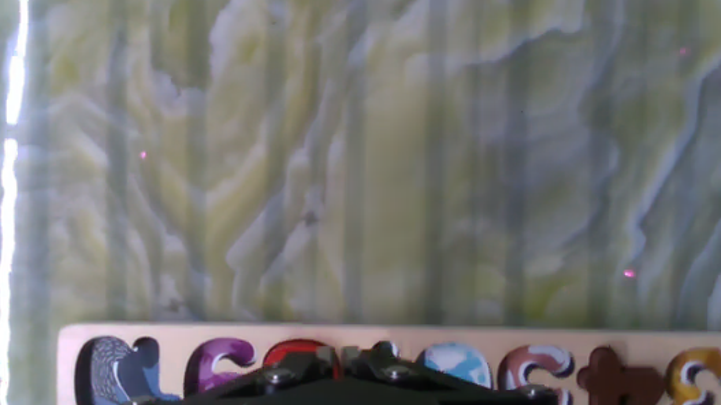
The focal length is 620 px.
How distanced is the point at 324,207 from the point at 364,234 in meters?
0.023

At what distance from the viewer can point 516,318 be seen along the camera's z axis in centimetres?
29.6

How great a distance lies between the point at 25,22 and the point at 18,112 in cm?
4.4

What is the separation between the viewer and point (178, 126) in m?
0.296

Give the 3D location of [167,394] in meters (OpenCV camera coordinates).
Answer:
(-0.092, 0.091, 0.296)

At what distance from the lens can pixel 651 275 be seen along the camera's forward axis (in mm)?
294

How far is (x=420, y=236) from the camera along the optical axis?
0.296 meters

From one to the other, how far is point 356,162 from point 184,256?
0.095 metres

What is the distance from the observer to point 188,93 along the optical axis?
295mm

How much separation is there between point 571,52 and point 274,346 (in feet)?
0.642

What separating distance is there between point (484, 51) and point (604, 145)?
71 mm

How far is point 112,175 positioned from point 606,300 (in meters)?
0.243

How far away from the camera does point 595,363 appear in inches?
11.20

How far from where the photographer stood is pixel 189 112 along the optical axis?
0.295m

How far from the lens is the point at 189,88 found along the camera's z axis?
29.4cm

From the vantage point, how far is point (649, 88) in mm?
289

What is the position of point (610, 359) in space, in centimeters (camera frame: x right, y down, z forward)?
(11.3, 7.1, 28.4)

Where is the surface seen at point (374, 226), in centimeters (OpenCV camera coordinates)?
(0.7, 1.1, 29.6)
